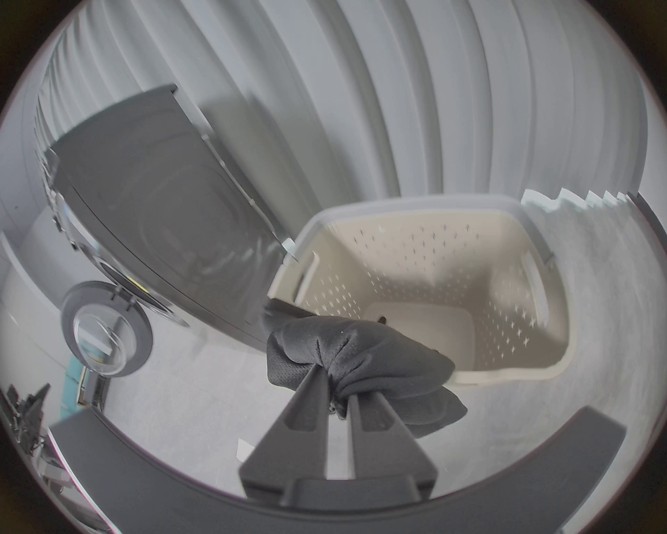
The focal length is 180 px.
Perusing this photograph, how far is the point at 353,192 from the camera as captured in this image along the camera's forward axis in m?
0.73

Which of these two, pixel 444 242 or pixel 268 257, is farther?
pixel 268 257

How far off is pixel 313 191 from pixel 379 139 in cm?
30.4

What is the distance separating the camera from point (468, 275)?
328mm

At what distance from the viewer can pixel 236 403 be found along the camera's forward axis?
521 millimetres

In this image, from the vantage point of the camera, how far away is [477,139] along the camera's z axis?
0.42 metres

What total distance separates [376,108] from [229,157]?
1.698ft

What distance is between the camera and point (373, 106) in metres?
0.45

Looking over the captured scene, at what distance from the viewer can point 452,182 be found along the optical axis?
1.931 feet

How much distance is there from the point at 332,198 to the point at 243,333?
595 mm

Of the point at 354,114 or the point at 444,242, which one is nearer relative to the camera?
the point at 444,242

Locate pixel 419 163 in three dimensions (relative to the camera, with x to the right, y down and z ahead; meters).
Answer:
(0.297, -0.358, 0.540)

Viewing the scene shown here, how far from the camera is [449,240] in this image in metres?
0.29

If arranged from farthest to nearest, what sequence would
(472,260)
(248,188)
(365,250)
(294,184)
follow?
(294,184), (248,188), (365,250), (472,260)

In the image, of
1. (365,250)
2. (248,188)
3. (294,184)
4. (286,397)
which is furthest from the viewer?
(294,184)

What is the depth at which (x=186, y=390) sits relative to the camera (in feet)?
2.07

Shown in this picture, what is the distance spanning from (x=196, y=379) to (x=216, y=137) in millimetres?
1060

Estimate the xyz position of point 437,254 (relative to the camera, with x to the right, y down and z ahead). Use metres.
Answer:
(0.204, -0.023, 0.327)

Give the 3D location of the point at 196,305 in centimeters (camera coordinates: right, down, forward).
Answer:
(-32.4, 9.1, 35.3)

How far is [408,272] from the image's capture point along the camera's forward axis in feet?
1.34

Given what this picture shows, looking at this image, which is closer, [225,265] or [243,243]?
[225,265]

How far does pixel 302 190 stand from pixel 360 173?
243 millimetres

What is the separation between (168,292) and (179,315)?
154mm
